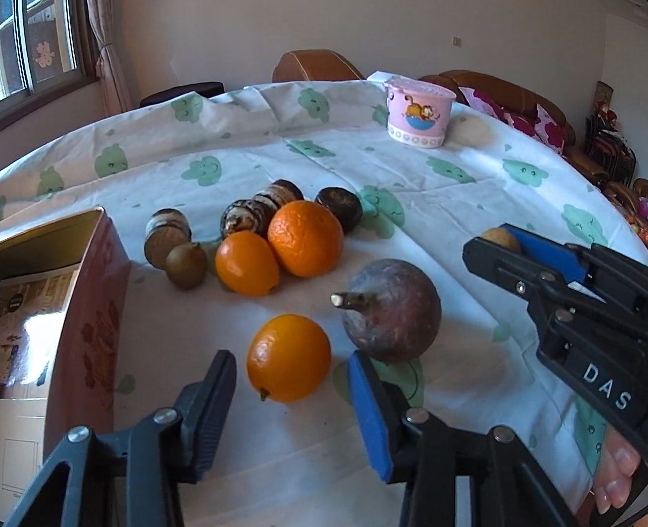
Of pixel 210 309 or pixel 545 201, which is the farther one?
pixel 545 201

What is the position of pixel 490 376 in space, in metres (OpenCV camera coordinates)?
(0.091, 0.058, 0.137)

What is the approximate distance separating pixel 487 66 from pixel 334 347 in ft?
10.67

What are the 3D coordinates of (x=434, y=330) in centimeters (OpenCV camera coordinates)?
(4.9, 2.8, 12.3)

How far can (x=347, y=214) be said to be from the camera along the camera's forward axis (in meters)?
0.21

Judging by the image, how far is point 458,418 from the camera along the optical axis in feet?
0.40

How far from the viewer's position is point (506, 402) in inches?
4.93

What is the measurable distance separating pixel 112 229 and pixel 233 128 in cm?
23.5

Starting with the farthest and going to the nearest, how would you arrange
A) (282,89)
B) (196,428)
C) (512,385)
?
(282,89) > (512,385) > (196,428)

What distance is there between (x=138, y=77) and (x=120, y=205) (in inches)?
95.82

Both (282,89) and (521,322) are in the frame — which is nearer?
(521,322)

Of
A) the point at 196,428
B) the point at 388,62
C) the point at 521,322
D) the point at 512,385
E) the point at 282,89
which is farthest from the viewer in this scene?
the point at 388,62

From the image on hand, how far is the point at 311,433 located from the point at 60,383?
10.7cm

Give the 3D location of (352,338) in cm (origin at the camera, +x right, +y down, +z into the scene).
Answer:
(1.4, 3.4, 13.5)

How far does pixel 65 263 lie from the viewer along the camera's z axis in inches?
6.77

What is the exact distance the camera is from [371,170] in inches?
12.02

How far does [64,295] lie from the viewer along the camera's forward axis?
15.4cm

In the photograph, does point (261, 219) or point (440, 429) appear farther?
point (261, 219)

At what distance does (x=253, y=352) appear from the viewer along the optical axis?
11.7 cm

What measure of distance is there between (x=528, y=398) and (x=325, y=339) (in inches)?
4.73

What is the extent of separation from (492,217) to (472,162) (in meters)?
0.14

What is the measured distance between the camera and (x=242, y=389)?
12.8cm

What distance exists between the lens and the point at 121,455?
0.05m
